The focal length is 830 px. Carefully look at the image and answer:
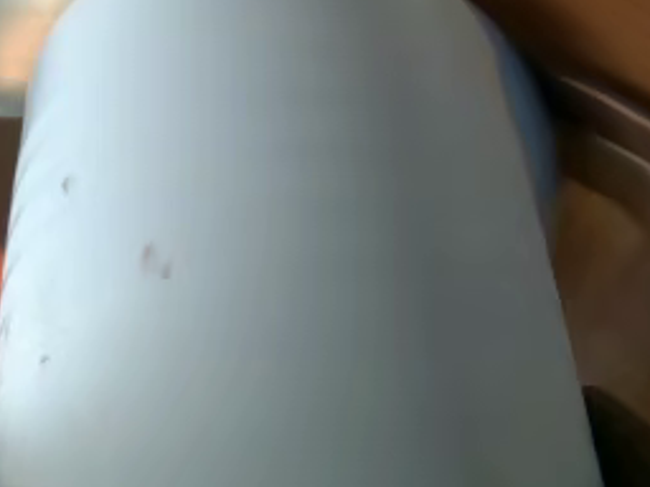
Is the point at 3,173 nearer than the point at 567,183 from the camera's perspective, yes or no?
No

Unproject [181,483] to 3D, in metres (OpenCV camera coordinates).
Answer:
(-0.012, 0.020, 0.072)

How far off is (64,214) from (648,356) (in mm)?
265

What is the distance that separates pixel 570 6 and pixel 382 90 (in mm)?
278

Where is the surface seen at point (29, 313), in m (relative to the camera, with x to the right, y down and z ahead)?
(-0.031, 0.007, 0.086)

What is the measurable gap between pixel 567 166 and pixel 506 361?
258 mm

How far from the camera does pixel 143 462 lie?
7.3cm

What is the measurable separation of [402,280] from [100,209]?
32 mm

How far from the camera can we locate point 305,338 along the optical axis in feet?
0.256

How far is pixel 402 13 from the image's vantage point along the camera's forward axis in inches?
4.05

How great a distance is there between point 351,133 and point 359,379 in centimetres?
2.7

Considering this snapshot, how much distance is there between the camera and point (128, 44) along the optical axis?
0.314ft

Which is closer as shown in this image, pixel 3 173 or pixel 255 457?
pixel 255 457

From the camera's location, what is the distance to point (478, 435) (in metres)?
0.080

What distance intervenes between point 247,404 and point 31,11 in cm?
43.7

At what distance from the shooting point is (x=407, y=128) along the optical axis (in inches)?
3.67

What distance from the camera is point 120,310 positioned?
0.259ft

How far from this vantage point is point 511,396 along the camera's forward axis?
0.084m

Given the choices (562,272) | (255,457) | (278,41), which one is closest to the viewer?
(255,457)

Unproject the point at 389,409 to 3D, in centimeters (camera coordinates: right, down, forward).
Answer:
(0.6, 1.5, 7.7)

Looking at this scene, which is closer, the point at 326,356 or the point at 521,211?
the point at 326,356

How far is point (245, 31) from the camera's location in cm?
9.4

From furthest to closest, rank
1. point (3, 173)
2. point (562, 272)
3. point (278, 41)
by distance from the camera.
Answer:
1. point (3, 173)
2. point (562, 272)
3. point (278, 41)
